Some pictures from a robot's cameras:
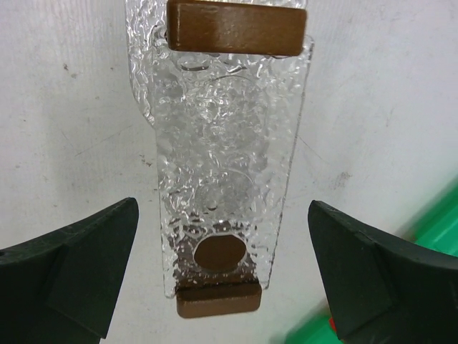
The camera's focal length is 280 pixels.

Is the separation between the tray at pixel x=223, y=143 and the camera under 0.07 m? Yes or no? No
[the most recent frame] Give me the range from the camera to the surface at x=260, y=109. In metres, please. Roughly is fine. 0.14
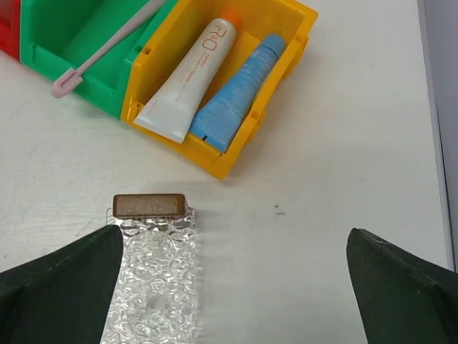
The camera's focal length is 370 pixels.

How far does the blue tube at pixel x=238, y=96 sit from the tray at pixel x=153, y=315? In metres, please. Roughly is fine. 0.22
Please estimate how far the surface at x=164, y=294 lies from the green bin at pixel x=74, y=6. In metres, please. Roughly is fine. 0.31
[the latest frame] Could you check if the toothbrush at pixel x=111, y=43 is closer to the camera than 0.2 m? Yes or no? No
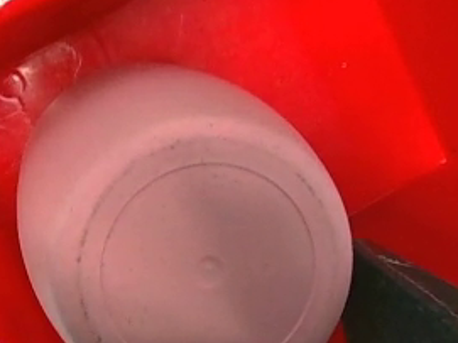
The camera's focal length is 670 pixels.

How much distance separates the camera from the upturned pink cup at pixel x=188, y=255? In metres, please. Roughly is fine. 0.11
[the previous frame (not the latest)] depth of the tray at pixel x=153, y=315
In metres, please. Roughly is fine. 0.30
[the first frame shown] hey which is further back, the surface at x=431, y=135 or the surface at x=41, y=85 surface at x=431, y=135
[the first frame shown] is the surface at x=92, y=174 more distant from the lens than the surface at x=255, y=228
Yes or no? Yes
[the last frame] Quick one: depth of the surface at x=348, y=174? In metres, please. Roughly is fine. 0.23
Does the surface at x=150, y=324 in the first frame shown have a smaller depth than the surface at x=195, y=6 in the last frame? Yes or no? No
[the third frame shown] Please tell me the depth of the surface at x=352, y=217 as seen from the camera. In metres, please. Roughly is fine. 0.23
